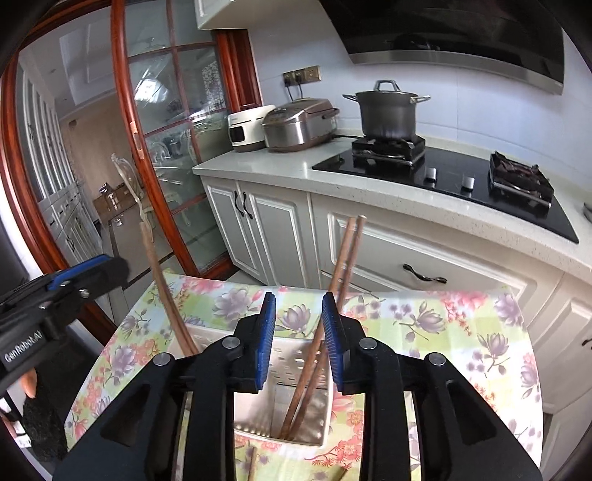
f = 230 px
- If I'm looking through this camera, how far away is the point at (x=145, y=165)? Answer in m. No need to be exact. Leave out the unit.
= 0.97
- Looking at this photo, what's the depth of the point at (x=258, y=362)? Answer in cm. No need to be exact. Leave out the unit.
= 7
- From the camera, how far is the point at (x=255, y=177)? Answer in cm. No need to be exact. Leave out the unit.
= 77
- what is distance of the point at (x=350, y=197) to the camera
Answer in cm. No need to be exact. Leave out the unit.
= 55
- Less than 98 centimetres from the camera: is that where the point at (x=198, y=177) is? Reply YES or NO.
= NO
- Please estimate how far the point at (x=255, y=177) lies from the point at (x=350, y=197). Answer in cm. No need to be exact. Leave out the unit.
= 38
